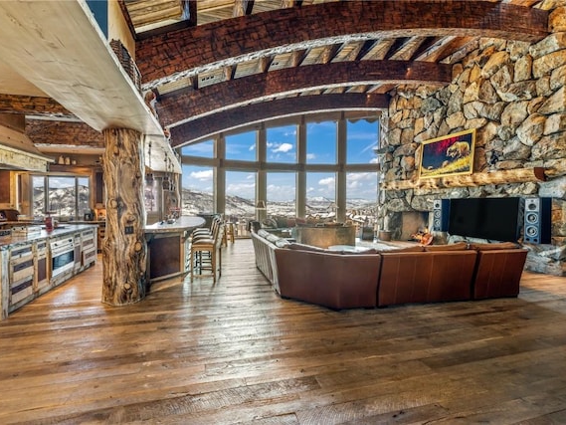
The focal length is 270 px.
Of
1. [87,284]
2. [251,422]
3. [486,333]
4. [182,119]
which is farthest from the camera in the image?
[182,119]

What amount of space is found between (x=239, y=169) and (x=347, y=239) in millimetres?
4957

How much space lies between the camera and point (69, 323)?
9.57 feet

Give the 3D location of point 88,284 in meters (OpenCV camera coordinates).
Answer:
(-3.19, 1.17, 4.34)

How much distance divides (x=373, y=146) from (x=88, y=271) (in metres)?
10.7

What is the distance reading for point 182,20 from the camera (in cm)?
344

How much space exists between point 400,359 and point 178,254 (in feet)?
12.1

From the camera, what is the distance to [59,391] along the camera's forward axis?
1863 millimetres

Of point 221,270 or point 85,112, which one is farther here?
point 221,270

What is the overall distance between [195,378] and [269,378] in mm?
561

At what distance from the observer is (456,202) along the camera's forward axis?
23.6 ft

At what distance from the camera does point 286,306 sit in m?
3.58

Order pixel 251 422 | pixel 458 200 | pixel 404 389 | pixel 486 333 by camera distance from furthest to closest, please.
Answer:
pixel 458 200, pixel 486 333, pixel 404 389, pixel 251 422

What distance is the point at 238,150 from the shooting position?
34.2ft

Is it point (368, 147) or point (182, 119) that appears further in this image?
point (368, 147)

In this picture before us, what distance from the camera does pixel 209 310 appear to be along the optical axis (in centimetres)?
339

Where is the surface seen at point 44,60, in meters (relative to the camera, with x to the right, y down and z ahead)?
(-1.68, -1.07, 1.86)

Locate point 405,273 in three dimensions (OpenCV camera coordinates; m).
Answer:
(1.60, 0.80, 3.65)

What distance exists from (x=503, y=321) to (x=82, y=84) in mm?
4925

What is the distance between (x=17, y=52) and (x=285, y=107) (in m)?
6.63

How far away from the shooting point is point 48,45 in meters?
1.68

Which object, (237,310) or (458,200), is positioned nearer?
(237,310)

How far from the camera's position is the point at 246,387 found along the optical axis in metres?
1.98
